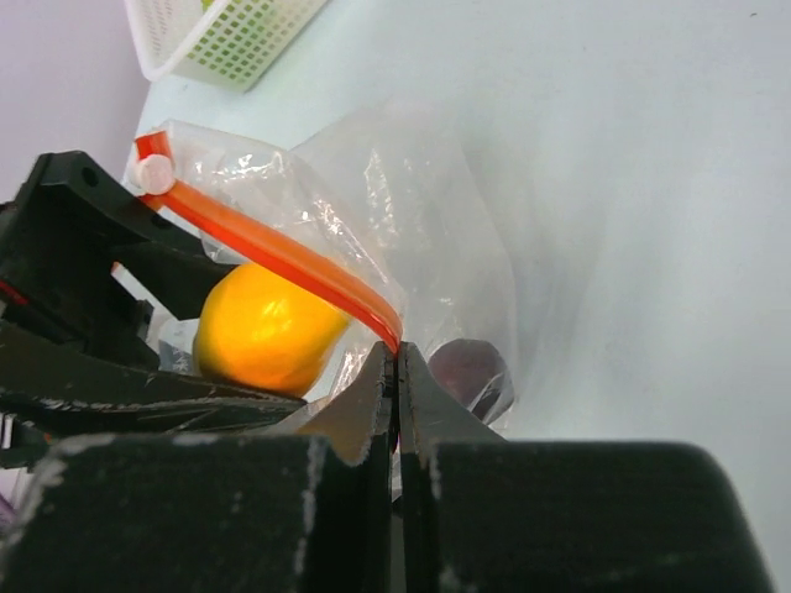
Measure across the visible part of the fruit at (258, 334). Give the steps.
Physical span ≈ 5.9 cm
Endpoints: (204, 305), (322, 369)
Span in pixels = √((322 − 204)² + (369 − 305)²) = 134 px
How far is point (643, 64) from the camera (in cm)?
31.2
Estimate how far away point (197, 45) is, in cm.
44.8
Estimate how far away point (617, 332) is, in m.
0.294
